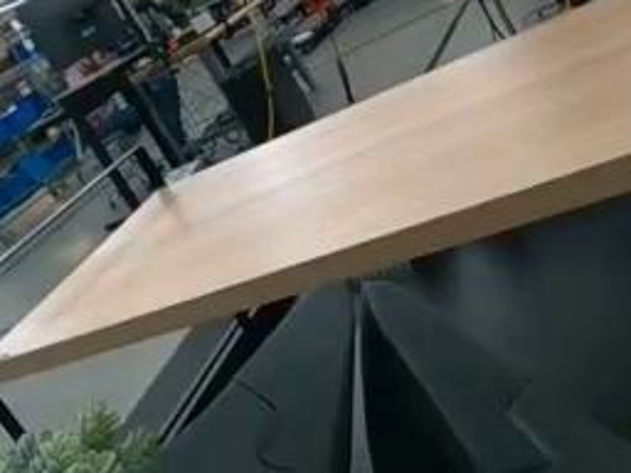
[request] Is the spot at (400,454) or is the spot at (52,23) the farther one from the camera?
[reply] The spot at (52,23)
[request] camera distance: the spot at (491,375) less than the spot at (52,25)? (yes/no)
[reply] Yes
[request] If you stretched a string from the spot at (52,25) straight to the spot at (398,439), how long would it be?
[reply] Roughly 3984 millimeters
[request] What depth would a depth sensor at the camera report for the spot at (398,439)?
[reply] Roughly 84 millimeters
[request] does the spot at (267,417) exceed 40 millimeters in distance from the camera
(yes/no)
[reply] Yes
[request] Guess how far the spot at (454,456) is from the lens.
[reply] Roughly 67 millimeters
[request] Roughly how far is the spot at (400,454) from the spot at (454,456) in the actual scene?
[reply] Roughly 17 millimeters
